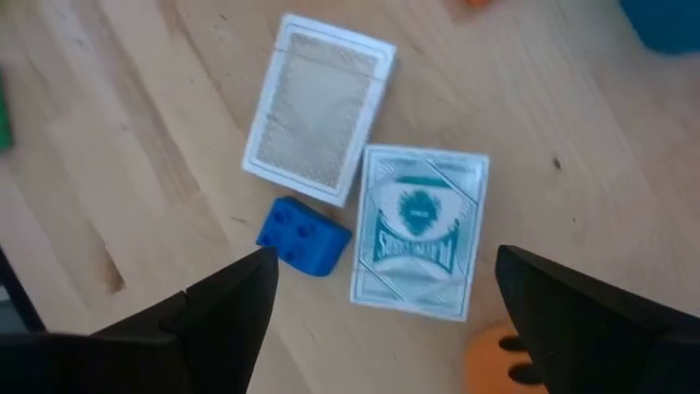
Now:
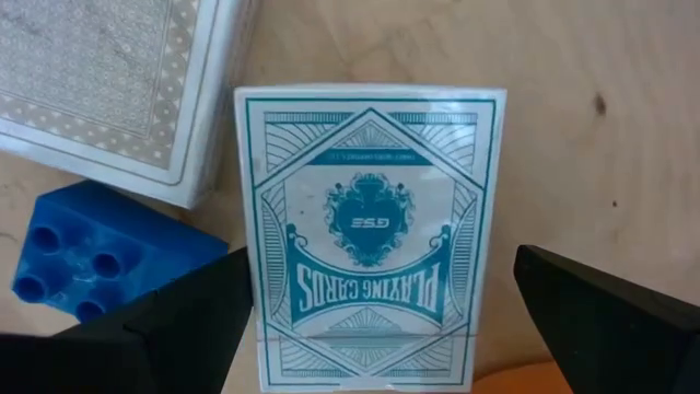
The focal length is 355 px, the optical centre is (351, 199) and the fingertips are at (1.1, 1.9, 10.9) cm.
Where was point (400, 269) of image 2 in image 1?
[431, 240]
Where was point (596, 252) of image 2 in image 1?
[564, 249]
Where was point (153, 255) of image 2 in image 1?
[321, 230]
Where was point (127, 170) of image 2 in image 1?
[318, 188]
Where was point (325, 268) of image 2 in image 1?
[393, 234]
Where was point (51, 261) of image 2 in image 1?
[278, 228]
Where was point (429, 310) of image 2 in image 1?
[445, 265]
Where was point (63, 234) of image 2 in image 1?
[285, 216]
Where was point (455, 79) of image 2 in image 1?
[474, 150]
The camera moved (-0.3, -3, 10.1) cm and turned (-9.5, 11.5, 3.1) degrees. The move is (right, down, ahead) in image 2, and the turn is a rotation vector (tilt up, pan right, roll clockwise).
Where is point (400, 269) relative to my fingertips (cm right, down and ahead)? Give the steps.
Match in image 1: (431, 240)
Lens distortion: small
With the camera's turn undone = (431, 240) rotated by (9.5, -11.5, -3.1) degrees = (359, 178)
Shift in y = 178 - 269 = -91 px
Pixels from centre = 178 - 199 = -21 px
Depth = (focal length × move down - pixels from centre × move ahead) / shift = (355 × (-3) - (-21) × 10.1) / (-91) = (-1065 - (-212.1)) / (-91) = -852.9 / (-91) = 9.4 cm
Right of the camera = (x - centre x) × depth / focal length = (400 - 351) × 9.4 / 355 = 1.3 cm
Down from the camera = (y - centre y) × depth / focal length = (269 - 199) × 9.4 / 355 = 1.9 cm
From the fingertips = (right, down, depth) - fingertips = (1.3, 1.9, 9.4) - (1.1, 1.9, 10.9) = (0.2, 0.0, -1.5) cm
Between the fingers? yes
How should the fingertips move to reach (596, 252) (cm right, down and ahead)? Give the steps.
Match in image 1: (564, 249)
Lens distortion: small
With the camera's turn undone = (564, 249) rotated by (9.5, -11.5, -3.1) degrees = (476, 179)
Shift in x = 476 - 596 = -120 px
Pixels from centre = 476 - 351 = 125 px
Depth = (focal length × move right - pixels from centre × move ahead) / shift = (355 × (-0.3) - 125 × 10.1) / (-120) = (-106.5 - 1262.5) / (-120) = -1369 / (-120) = 11.4 cm
Right of the camera = (x - centre x) × depth / focal length = (596 - 351) × 11.4 / 355 = 7.9 cm
Down from the camera = (y - centre y) × depth / focal length = (252 - 199) × 11.4 / 355 = 1.7 cm
From the fingertips = (right, down, depth) - fingertips = (7.9, 1.7, 11.4) - (1.1, 1.9, 10.9) = (6.8, -0.2, 0.5) cm
Between the fingers? no
